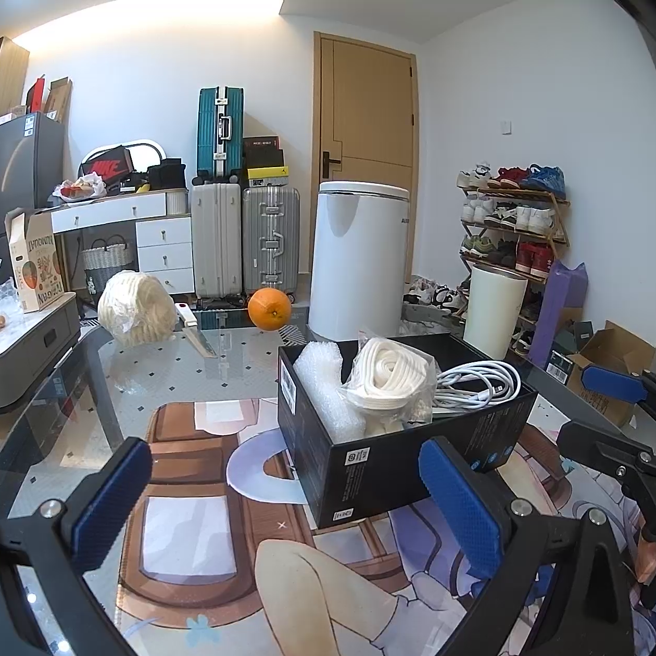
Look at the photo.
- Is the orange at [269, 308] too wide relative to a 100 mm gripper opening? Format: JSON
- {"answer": false}
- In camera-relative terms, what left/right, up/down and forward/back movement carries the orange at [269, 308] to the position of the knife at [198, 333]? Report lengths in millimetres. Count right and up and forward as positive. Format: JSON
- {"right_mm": -107, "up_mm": -34, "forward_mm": 16}
